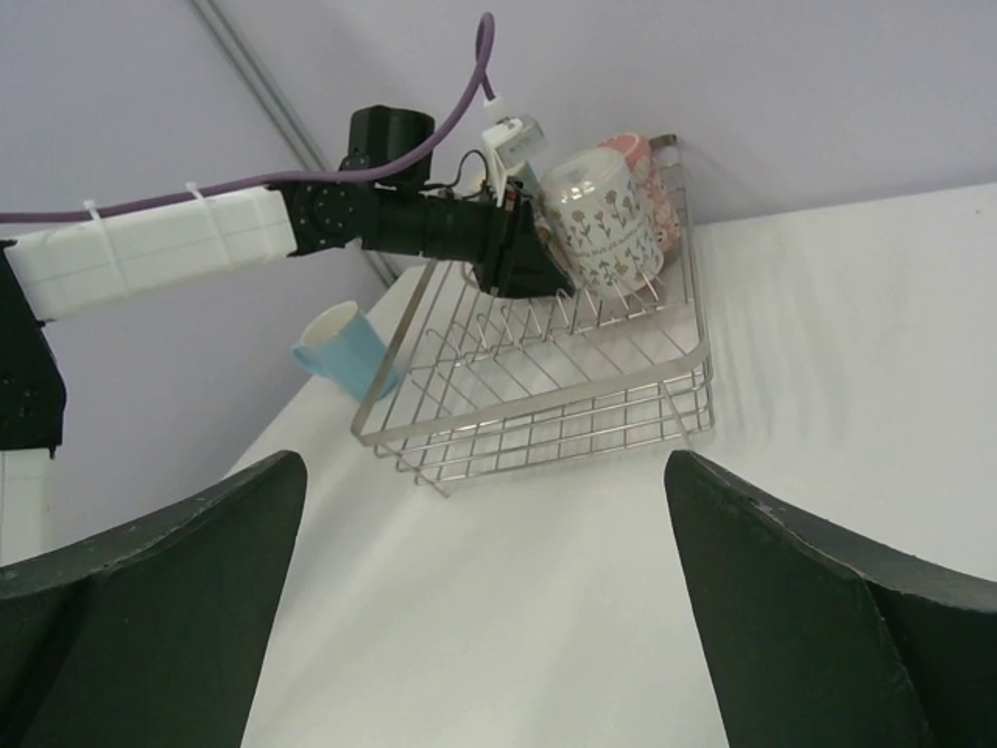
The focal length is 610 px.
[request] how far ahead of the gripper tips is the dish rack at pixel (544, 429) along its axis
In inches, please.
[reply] 10.2 inches.
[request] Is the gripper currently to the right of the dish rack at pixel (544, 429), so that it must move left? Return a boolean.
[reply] False
